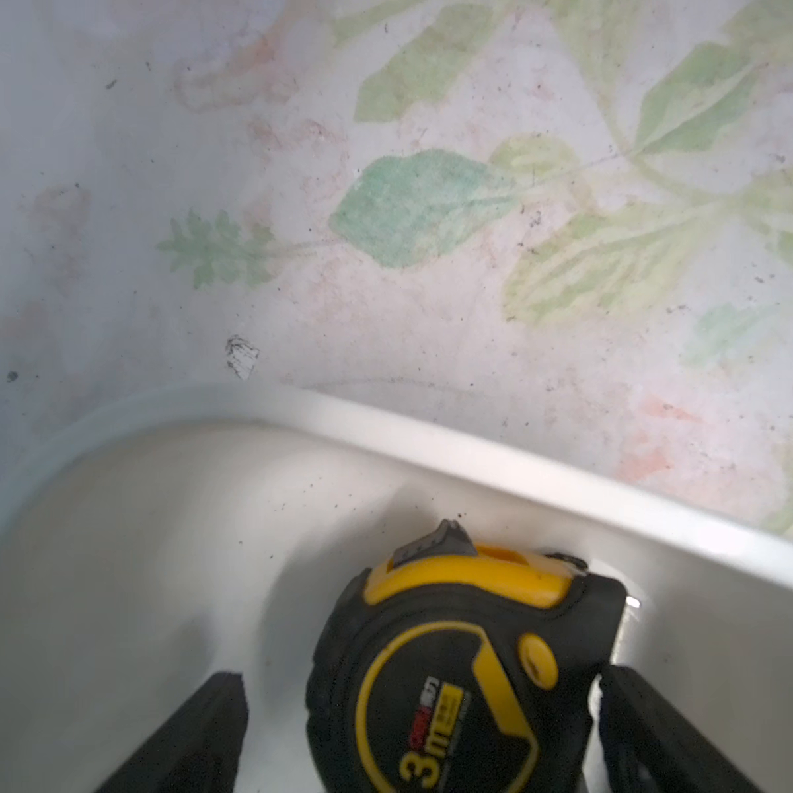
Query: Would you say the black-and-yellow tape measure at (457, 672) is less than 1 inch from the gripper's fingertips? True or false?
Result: True
